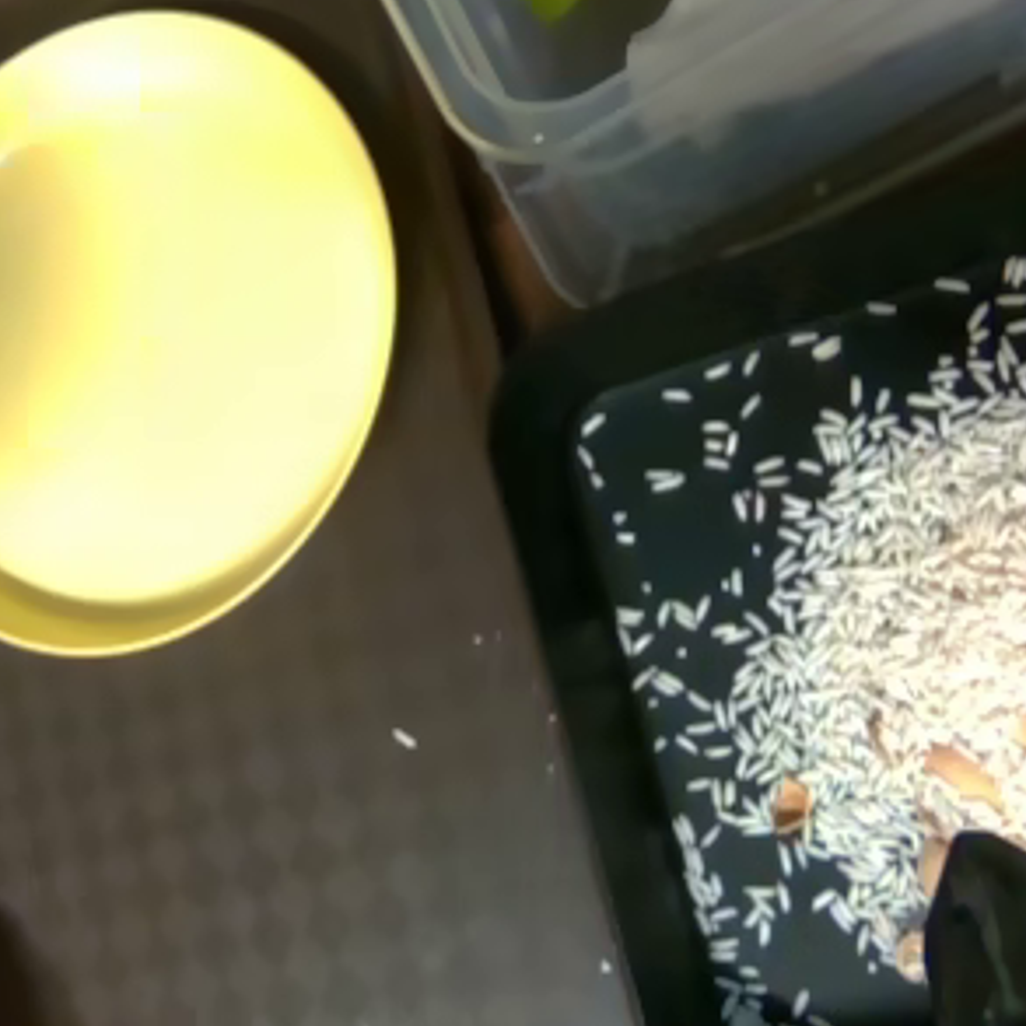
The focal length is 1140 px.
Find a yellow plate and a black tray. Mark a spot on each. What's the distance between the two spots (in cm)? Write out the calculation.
Yellow plate: pixel (127, 320), depth ≈ 33.6 cm
Black tray: pixel (250, 915), depth ≈ 30.6 cm
Offset in the image plane ≈ 17.0 cm
Depth offset = 33.6 - 30.6 = 3.0 cm
Total distance = √(offset in the image plane² + depth offset²) = √(17.0² + 3.0²) = 17.3 cm
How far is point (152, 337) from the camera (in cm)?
33.2
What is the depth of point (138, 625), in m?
0.321
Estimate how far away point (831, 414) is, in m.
0.261
